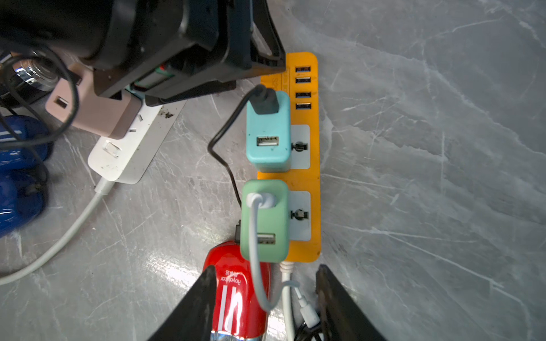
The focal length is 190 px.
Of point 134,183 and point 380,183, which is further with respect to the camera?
point 134,183

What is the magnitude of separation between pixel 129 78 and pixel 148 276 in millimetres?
171

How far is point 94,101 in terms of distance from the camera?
14.3 centimetres

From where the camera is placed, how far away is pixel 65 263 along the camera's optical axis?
0.637 ft

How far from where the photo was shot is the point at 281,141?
4.20 inches

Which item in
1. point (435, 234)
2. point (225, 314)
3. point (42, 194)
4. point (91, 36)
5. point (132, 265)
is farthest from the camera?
point (42, 194)

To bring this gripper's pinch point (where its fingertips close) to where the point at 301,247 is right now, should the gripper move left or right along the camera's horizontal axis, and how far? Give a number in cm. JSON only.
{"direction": "right", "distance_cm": 2.5}

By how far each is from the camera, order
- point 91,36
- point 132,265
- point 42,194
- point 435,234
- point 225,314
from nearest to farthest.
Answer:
point 91,36 < point 225,314 < point 435,234 < point 132,265 < point 42,194

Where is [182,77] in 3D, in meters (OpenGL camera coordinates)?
(-0.038, 0.037, -0.086)

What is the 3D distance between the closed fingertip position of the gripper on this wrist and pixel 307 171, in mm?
77

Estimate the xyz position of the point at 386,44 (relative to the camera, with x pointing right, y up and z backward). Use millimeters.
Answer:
(118, 112, -188)

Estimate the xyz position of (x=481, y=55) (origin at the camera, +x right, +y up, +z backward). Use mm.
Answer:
(198, 95, -175)

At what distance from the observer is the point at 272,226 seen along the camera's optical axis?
3.93 inches

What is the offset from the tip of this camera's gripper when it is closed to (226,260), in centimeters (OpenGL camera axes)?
(-3.1, -1.6, -5.0)

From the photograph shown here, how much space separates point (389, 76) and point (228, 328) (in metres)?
0.240

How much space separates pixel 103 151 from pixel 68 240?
89 mm

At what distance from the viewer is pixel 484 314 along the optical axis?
14.5 centimetres

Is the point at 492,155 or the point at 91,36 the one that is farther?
the point at 492,155

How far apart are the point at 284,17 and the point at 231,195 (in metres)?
0.186

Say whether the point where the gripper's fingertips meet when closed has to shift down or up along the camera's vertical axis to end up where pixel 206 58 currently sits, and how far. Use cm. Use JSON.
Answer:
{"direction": "up", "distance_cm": 9.2}

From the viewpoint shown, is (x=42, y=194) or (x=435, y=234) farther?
(x=42, y=194)

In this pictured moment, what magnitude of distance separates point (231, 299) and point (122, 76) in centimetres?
14.4

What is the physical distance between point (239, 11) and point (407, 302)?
0.707ft

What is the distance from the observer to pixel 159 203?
19.1 cm

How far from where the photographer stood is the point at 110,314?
181mm

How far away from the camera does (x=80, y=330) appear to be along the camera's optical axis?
7.16 inches

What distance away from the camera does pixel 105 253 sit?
19.0 centimetres
